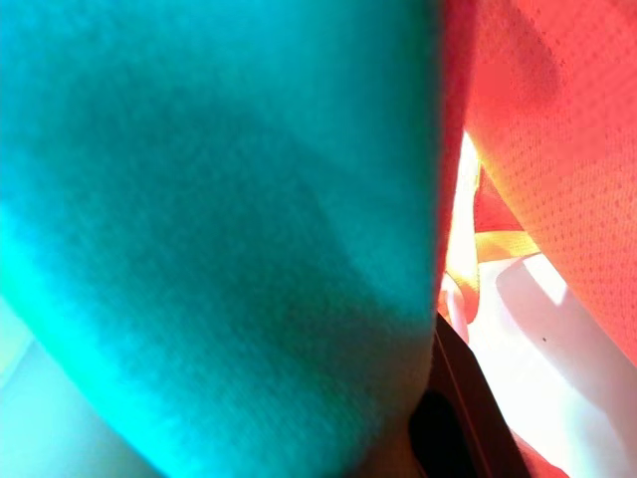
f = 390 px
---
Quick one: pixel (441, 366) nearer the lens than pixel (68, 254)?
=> no
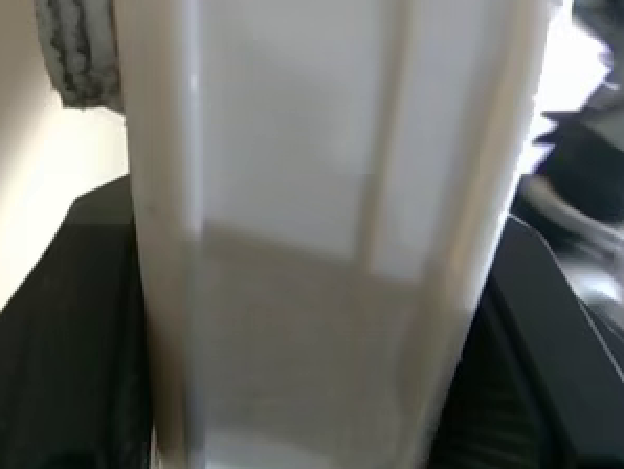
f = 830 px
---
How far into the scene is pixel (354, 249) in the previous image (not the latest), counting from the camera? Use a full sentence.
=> Pixel (354, 249) in the previous image (not the latest) appears at a camera distance of 6.0 cm.
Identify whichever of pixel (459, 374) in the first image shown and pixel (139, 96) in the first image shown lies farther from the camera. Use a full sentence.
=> Of pixel (459, 374) in the first image shown and pixel (139, 96) in the first image shown, the one with the larger depth is pixel (459, 374) in the first image shown.
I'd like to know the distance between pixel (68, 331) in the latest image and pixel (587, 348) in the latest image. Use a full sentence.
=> Measured in 3D, the distance from pixel (68, 331) in the latest image to pixel (587, 348) in the latest image is 4.1 cm.
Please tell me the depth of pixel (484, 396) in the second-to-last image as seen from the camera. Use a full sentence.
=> The camera is separated from pixel (484, 396) in the second-to-last image by 6.7 cm.
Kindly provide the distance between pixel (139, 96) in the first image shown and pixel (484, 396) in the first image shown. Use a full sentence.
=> The real-world distance between pixel (139, 96) in the first image shown and pixel (484, 396) in the first image shown is approximately 7.0 cm.
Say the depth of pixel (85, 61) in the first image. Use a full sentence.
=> The distance between the lens and pixel (85, 61) in the first image is 4.6 cm.
